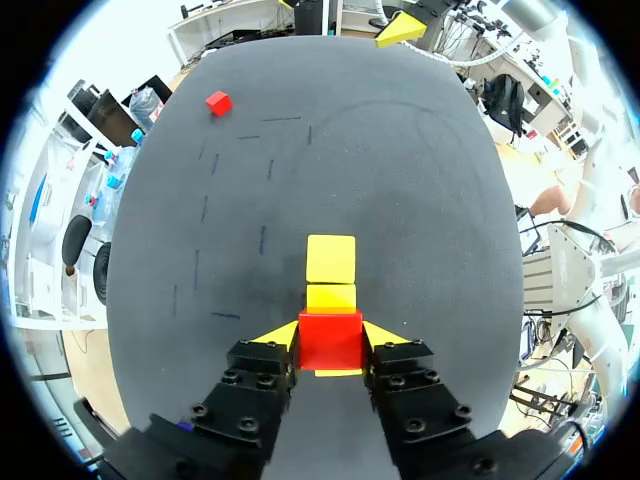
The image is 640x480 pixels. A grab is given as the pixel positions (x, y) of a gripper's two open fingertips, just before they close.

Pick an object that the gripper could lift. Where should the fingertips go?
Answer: [[206, 107], [236, 106]]

